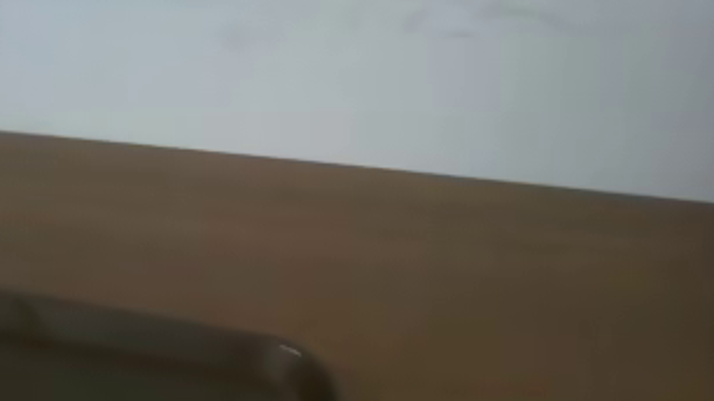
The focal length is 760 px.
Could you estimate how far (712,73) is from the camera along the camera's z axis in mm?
627

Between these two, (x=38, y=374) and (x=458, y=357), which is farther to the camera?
(x=458, y=357)

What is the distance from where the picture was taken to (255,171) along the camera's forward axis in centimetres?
61.4

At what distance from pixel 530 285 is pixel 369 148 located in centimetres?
18.9

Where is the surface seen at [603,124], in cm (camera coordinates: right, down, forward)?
(18.5, -5.8, 64.1)

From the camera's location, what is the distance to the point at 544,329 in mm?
468

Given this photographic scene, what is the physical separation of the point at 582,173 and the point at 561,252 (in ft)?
0.40

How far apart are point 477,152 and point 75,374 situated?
1.285 ft

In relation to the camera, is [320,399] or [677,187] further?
[677,187]

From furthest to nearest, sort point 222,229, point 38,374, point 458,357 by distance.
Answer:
point 222,229, point 458,357, point 38,374

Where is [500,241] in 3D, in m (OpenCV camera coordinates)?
(0.096, 0.029, 0.561)

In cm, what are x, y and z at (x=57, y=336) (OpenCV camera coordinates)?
(-15.9, 7.3, 38.1)

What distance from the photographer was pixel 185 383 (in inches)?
14.46

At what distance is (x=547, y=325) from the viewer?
471 mm

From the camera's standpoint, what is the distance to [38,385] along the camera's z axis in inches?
13.59

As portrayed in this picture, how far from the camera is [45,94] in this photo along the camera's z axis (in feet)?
1.99

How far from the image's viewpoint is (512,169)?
65.4 centimetres

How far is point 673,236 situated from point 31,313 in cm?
45.8

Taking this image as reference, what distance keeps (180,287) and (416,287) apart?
14.7 cm

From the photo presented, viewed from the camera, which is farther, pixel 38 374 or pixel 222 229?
pixel 222 229

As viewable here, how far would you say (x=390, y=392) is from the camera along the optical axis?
0.39 meters

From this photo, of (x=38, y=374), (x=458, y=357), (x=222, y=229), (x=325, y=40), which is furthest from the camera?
(x=325, y=40)

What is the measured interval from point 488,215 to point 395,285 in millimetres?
140
